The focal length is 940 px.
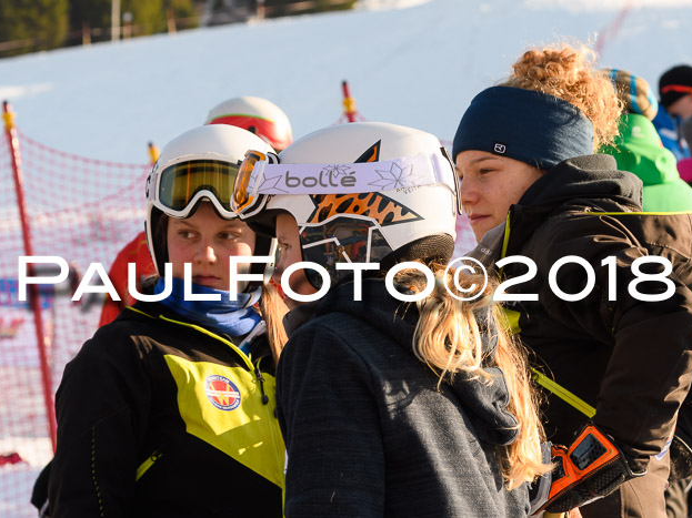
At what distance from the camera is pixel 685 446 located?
8.75ft

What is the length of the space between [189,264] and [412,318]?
104cm

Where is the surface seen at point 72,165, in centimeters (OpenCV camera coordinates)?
(-686, -234, 2350)

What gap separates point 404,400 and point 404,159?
0.59m

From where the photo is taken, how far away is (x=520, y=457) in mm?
2028

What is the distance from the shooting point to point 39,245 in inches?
653

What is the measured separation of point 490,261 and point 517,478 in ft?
2.85

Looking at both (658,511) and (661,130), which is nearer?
(658,511)

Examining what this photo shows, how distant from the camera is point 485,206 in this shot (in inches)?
114

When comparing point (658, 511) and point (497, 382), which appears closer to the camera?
point (497, 382)

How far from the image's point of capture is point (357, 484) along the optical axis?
175cm

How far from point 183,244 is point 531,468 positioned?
130cm

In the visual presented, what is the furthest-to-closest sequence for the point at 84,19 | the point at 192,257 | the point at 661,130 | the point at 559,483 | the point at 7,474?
the point at 84,19 → the point at 7,474 → the point at 661,130 → the point at 192,257 → the point at 559,483

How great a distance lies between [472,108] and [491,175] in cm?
24

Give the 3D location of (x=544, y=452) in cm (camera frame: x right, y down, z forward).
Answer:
(48, 47, 226)

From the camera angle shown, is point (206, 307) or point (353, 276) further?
point (206, 307)

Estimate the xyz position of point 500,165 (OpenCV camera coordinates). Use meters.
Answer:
(0.48, -0.29, 2.89)

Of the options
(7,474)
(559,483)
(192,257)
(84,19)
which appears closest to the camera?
(559,483)

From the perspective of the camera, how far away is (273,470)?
8.00 ft

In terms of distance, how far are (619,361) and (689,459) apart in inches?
23.3

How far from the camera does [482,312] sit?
2.02 meters

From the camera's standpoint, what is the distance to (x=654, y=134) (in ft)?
11.9

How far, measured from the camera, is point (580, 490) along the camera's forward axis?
7.71ft
